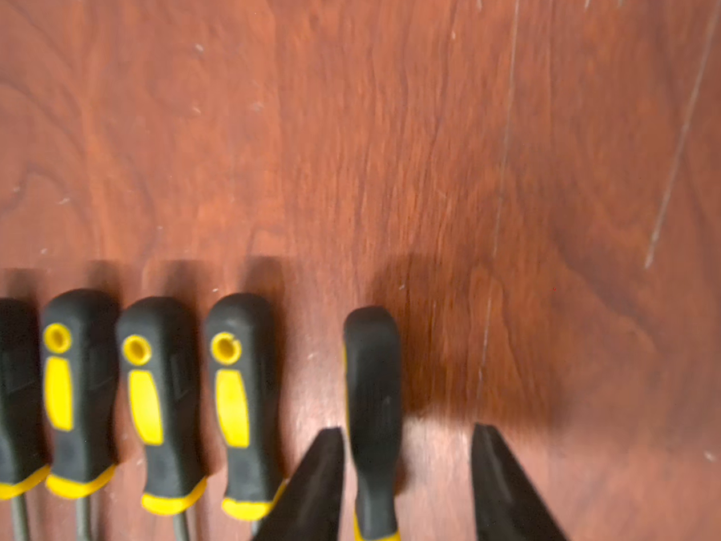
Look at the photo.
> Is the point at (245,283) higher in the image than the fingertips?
Yes.
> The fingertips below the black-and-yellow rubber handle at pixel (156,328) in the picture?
Yes.
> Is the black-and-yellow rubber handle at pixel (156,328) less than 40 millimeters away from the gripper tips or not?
No.
